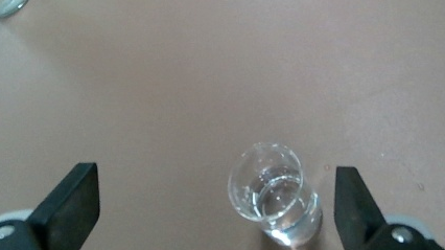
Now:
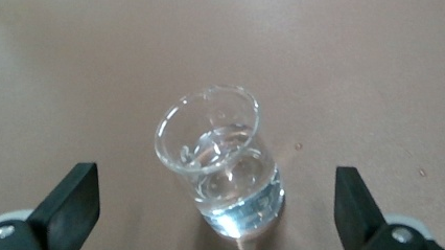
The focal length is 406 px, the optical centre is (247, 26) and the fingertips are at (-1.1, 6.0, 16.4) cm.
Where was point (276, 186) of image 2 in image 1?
[315, 207]
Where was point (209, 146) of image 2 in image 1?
[262, 181]
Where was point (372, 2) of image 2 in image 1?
[374, 23]
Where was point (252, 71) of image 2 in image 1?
[279, 98]
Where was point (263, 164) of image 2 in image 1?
[304, 188]
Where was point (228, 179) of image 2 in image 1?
[277, 201]
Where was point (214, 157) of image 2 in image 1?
[264, 185]
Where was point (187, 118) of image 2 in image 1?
[242, 160]
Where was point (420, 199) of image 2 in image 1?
[422, 210]
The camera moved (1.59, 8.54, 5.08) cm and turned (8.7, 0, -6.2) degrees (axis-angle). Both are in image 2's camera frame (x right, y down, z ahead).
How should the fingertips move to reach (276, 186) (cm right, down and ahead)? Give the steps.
Same point in image 1: (315, 207)
Lens distortion: small
With the camera's turn undone = (315, 207) rotated by (-8.7, 0, 6.2) degrees = (296, 294)
Parallax in y = 294 - 186 = 108 px
Pixels from centre = 294 - 26 = 268 px
Depth = (focal length × move down - pixels from centre × move ahead) / parallax = (406 × 8.54 - 268 × 5.08) / 108 = (3467.24 - 1361.44) / 108 = 2105.8 / 108 = 19.5 cm
Right of the camera = (x - centre x) × depth / focal length = (276 - 247) × 19.5 / 406 = 1.4 cm
Down from the camera = (y - centre y) × depth / focal length = (186 - 26) × 19.5 / 406 = 7.7 cm
Offset = (right, down, depth) - fingertips = (1.4, 7.7, 19.5) - (-1.1, 6.0, 16.4) = (2.5, 1.7, 3.1) cm
Would the fingertips close on that exact spot? no
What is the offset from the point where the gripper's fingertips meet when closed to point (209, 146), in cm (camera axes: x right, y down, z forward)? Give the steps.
Same point in image 1: (262, 181)
Lens distortion: small
With the camera's turn undone = (262, 181) rotated by (-8.7, 0, 6.2) degrees = (242, 257)
Parallax in y = 257 - 146 = 111 px
Pixels from centre = 257 - 26 = 231 px
Depth = (focal length × move down - pixels from centre × move ahead) / parallax = (406 × 8.54 - 231 × 5.08) / 111 = (3467.24 - 1173.48) / 111 = 2293.76 / 111 = 20.7 cm
Right of the camera = (x - centre x) × depth / focal length = (209 - 247) × 20.7 / 406 = -1.9 cm
Down from the camera = (y - centre y) × depth / focal length = (146 - 26) × 20.7 / 406 = 6.1 cm
Offset = (right, down, depth) - fingertips = (-1.9, 6.1, 20.7) - (-1.1, 6.0, 16.4) = (-0.8, 0.1, 4.3) cm
Would the fingertips close on that exact spot? no
